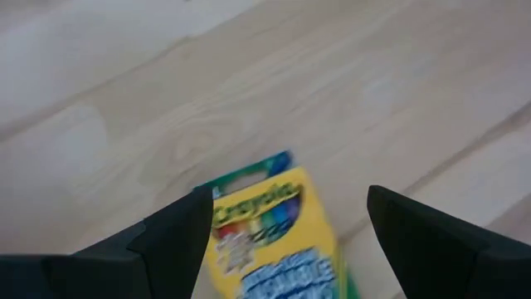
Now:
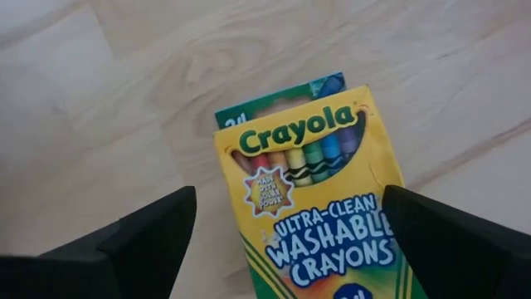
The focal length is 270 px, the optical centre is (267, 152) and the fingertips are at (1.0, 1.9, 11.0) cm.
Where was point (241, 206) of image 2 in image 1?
[215, 267]
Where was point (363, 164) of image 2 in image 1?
[304, 224]
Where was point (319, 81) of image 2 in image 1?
[271, 159]
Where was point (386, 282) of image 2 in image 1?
out of view
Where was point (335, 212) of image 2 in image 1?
[286, 265]
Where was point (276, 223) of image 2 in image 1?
[242, 278]
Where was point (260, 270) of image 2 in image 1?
out of view
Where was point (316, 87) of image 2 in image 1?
[269, 163]
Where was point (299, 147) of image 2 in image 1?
[256, 216]
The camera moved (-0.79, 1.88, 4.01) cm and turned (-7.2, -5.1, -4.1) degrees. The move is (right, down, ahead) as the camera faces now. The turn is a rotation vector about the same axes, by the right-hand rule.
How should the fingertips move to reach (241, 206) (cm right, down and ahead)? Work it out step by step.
Match in image 1: (215, 267)
Lens distortion: small
With the camera's turn undone = (215, 267) rotated by (7.2, 5.1, 4.1) degrees = (235, 225)
Shift in y = 225 - 206 = 19 px
Pixels from centre = 225 - 152 = 73 px
Depth = (focal length * move down - pixels from centre * move ahead) / shift = (270 * 1.88 - 73 * 4.01) / 19 = (507.6 - 292.73) / 19 = 214.87 / 19 = 11.3 cm
Right of the camera = (x - centre x) * depth / focal length = (241 - 267) * 11.3 / 270 = -1.1 cm
Down from the camera = (y - centre y) * depth / focal length = (206 - 152) * 11.3 / 270 = 2.3 cm
From the fingertips = (right, down, depth) - fingertips = (-1.1, 2.3, 11.3) - (1.0, 1.9, 11.0) = (-2.1, 0.4, 0.3) cm
Would closing now pinch that exact spot? maybe
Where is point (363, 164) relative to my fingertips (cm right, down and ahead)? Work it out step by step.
Match in image 1: (304, 224)
Lens distortion: small
With the camera's turn undone = (304, 224) rotated by (7.2, 5.1, 4.1) degrees = (324, 193)
Shift in x = 324 - 363 = -39 px
Pixels from centre = 324 - 267 = 57 px
Depth = (focal length * move right - pixels from centre * move ahead) / shift = (270 * (-0.79) - 57 * 4.01) / (-39) = (-213.3 - 228.57) / (-39) = -441.87 / (-39) = 11.3 cm
Right of the camera = (x - centre x) * depth / focal length = (363 - 267) * 11.3 / 270 = 4.0 cm
Down from the camera = (y - centre y) * depth / focal length = (164 - 152) * 11.3 / 270 = 0.5 cm
From the fingertips = (right, down, depth) - fingertips = (4.0, 0.5, 11.3) - (1.0, 1.9, 11.0) = (3.0, -1.4, 0.3) cm
Would closing now pinch that exact spot? maybe
